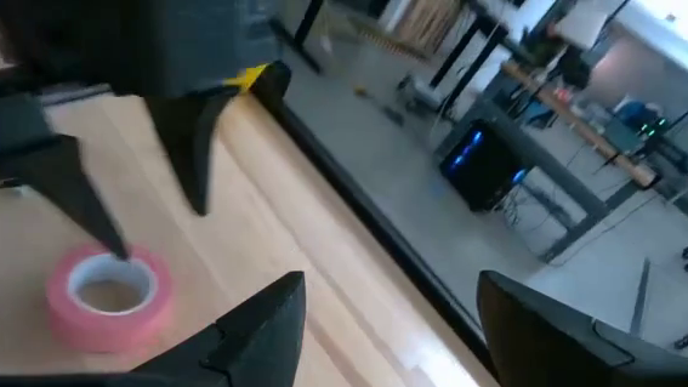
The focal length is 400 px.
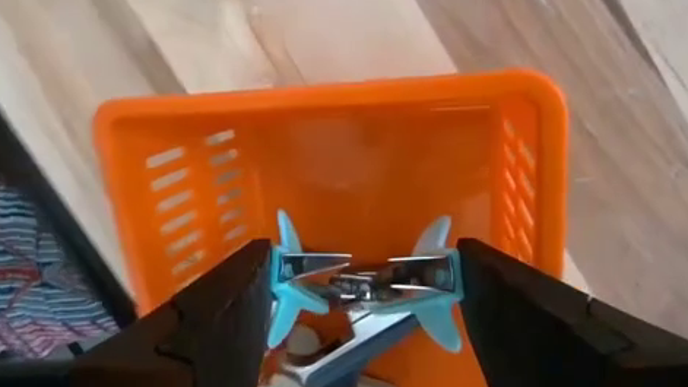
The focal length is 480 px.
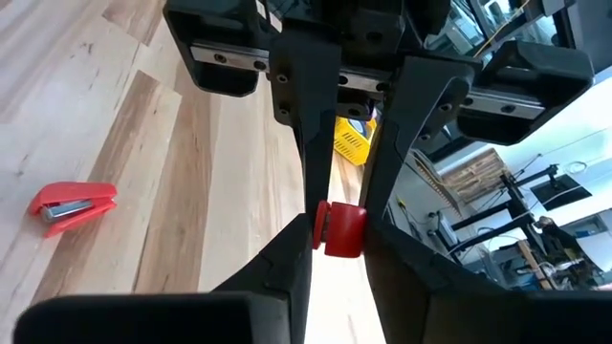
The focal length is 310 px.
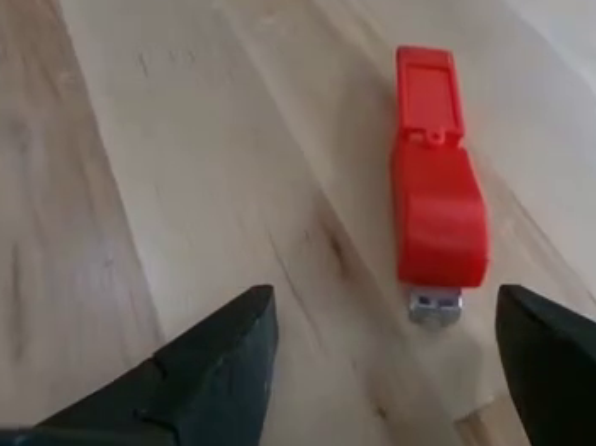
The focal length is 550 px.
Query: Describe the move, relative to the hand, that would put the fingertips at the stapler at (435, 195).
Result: Right 0.8 centimetres; up 2.0 centimetres; forward 0.8 centimetres
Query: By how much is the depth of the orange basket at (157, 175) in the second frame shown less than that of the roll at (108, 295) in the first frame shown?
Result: 10.8 centimetres
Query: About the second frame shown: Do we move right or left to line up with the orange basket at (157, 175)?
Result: Left
